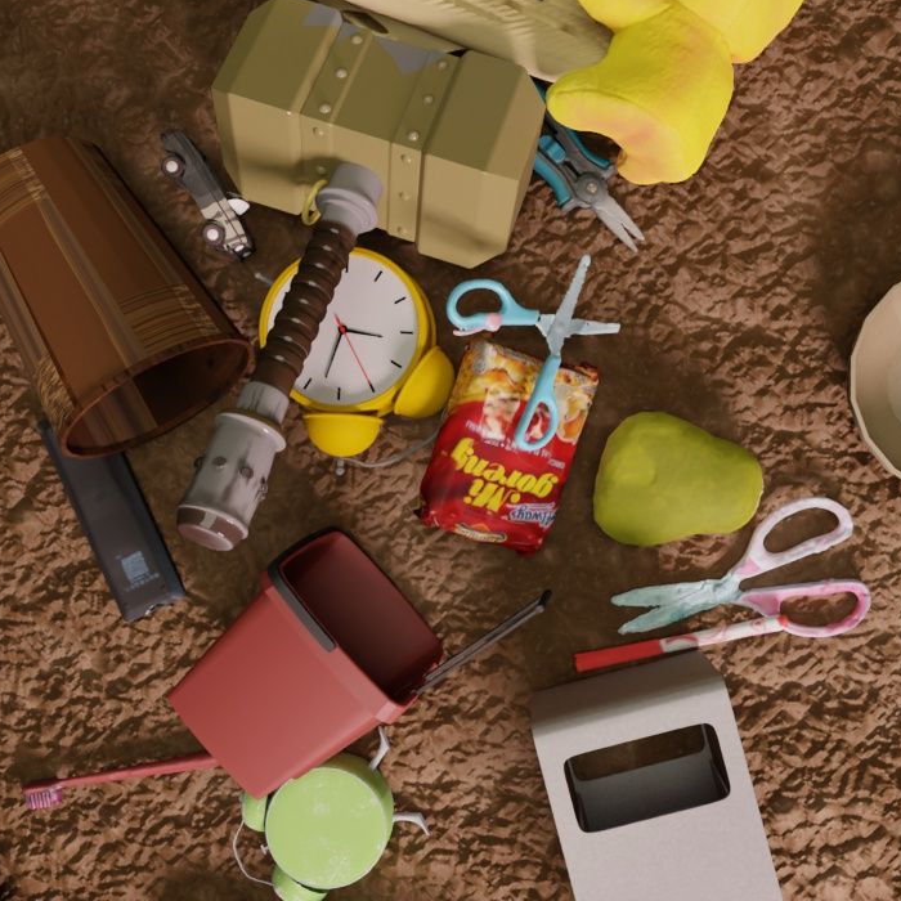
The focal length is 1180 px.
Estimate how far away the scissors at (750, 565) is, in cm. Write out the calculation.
Edges: (617, 631), (845, 510)
Real size across the line of sight ≈ 17.1 cm
Size in the image = sqrt((845 - 617)^2 + (631 - 510)^2) = 258 px
Distance = focal length * real size / size in the image = 1180 * 17.1 / 258 = 78.2 cm
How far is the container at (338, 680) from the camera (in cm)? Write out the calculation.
Edges: (204, 751), (396, 587)
Real size across the line of sight ≈ 15.5 cm
Size in the image = sqrt((396 - 204)^2 + (751 - 587)^2) = 253 px
Distance = focal length * real size / size in the image = 1180 * 15.5 / 253 = 72.3 cm
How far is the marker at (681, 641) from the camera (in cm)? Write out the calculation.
Edges: (575, 663), (788, 622)
Real size across the line of sight ≈ 14.4 cm
Size in the image = sqrt((788 - 575)^2 + (663 - 622)^2) = 217 px
Distance = focal length * real size / size in the image = 1180 * 14.4 / 217 = 78.3 cm
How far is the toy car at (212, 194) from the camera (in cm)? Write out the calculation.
Edges: (171, 131), (248, 256)
Real size across the line of sight ≈ 9.8 cm
Size in the image = sqrt((248 - 171)^2 + (256 - 131)^2) = 147 px
Distance = focal length * real size / size in the image = 1180 * 9.8 / 147 = 78.7 cm
